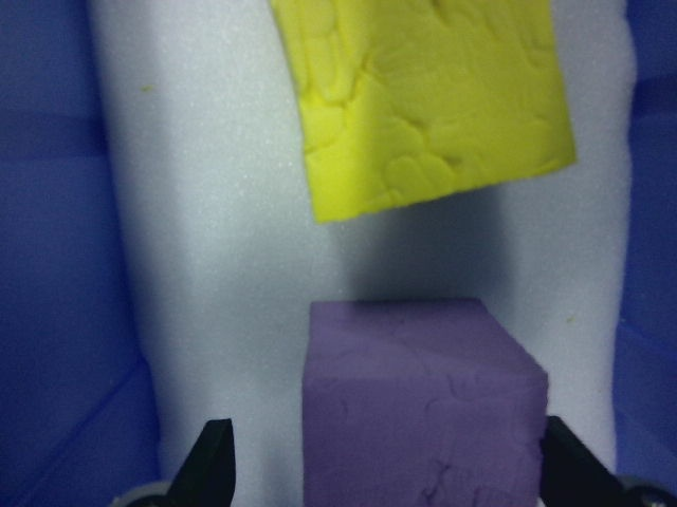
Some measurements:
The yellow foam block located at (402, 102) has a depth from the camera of 10.8 cm.
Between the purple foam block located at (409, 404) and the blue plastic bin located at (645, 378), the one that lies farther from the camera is the blue plastic bin.
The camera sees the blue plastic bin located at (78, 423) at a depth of 13.8 cm.
